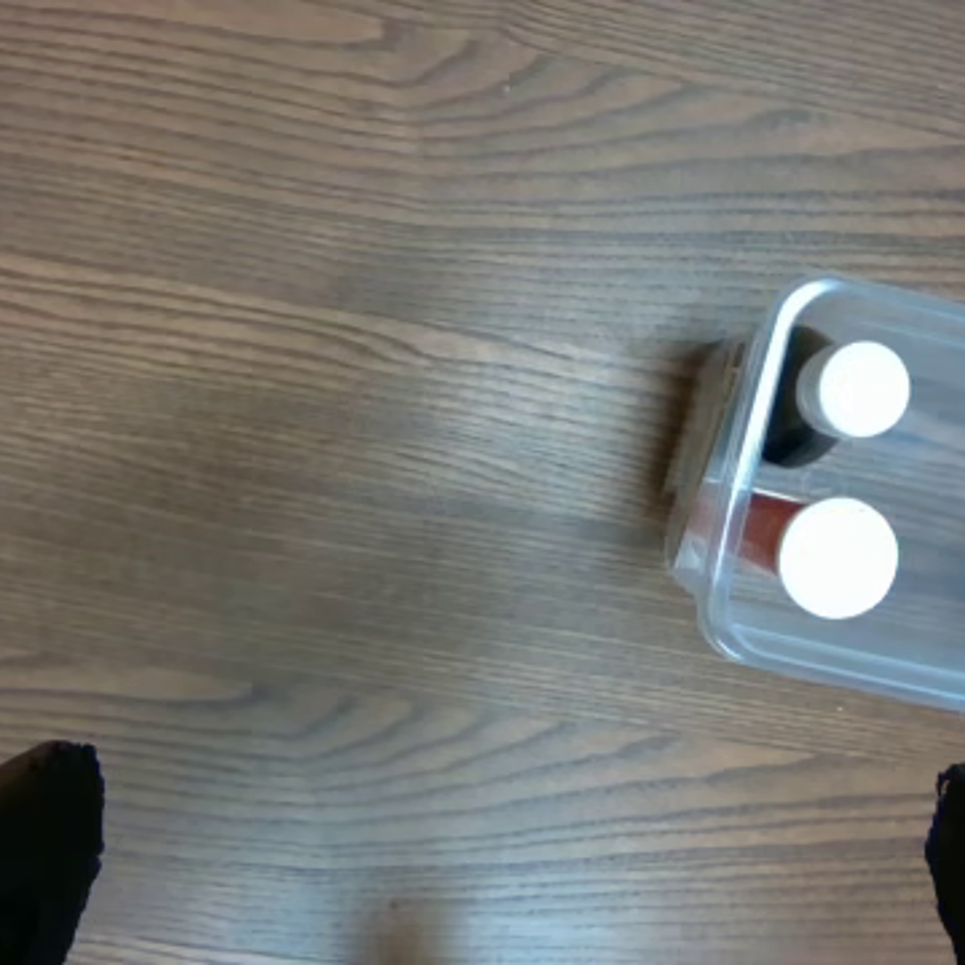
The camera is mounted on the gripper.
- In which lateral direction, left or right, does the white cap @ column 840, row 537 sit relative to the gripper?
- Right, that's it.
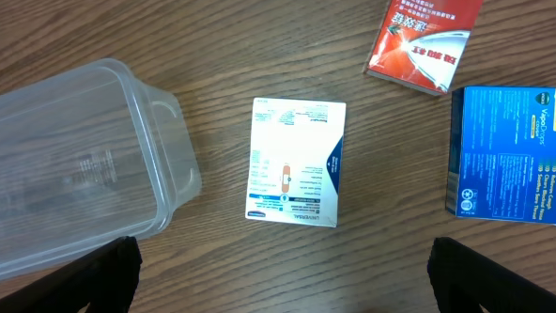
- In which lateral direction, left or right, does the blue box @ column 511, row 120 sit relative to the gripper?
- Right, that's it.
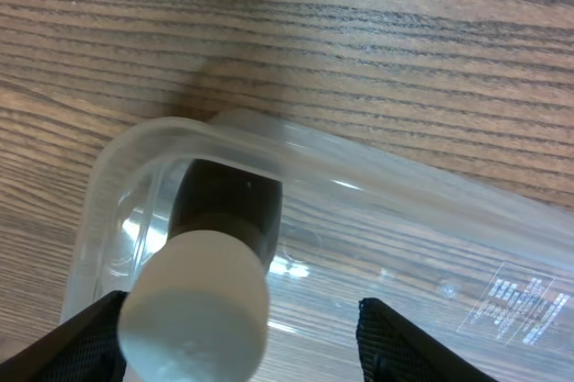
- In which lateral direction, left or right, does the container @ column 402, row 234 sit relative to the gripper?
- Right, that's it.
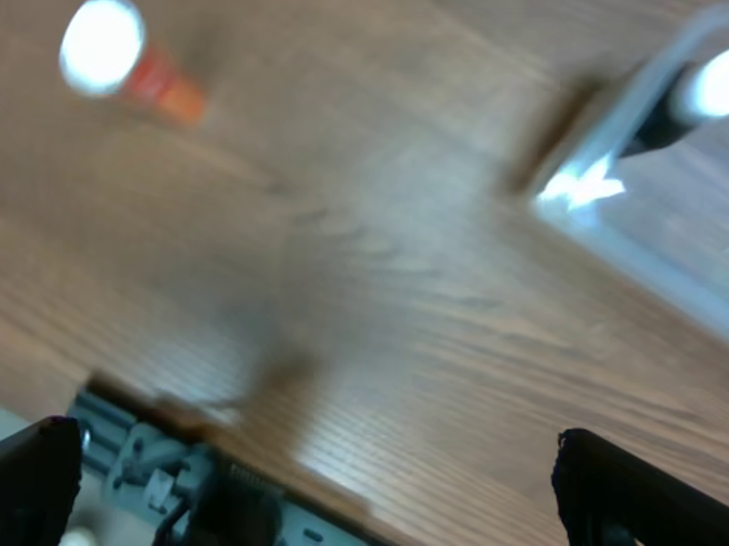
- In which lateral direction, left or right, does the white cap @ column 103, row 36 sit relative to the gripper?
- Left, that's it.
